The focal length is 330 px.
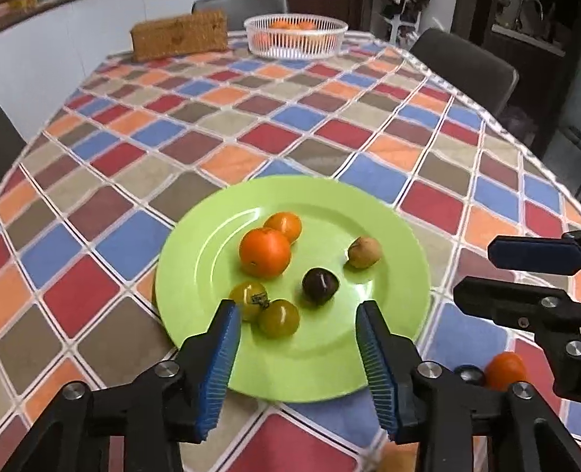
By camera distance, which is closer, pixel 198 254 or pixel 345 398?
pixel 345 398

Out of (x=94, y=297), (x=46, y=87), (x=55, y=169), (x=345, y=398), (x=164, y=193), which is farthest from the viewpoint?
(x=46, y=87)

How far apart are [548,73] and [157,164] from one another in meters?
2.712

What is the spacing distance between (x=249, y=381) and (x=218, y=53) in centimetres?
77.9

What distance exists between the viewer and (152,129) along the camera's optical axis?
0.443 m

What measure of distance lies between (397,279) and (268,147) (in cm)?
24.2

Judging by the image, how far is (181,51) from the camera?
709 millimetres

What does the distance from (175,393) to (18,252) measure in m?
0.341

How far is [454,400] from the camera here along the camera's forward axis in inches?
2.62

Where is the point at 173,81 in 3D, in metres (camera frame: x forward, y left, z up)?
(0.583, 0.241, 0.312)

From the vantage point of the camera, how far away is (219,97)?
0.518 m

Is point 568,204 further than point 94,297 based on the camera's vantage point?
Yes

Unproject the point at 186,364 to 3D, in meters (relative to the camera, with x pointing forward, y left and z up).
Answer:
(0.089, 0.031, -0.038)

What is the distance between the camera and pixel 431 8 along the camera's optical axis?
1.546 meters

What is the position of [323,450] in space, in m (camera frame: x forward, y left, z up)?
(0.177, -0.020, -0.138)

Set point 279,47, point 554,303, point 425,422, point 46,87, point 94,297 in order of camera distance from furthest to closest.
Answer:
point 46,87, point 279,47, point 94,297, point 554,303, point 425,422

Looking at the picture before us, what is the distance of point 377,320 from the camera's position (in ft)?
0.363

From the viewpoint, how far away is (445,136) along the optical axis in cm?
45.6

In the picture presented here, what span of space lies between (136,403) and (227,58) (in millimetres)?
786

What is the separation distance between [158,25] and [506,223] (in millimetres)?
845

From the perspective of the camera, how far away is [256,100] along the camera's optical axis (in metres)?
0.509

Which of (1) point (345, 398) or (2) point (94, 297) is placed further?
(2) point (94, 297)

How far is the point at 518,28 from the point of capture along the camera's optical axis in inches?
71.64
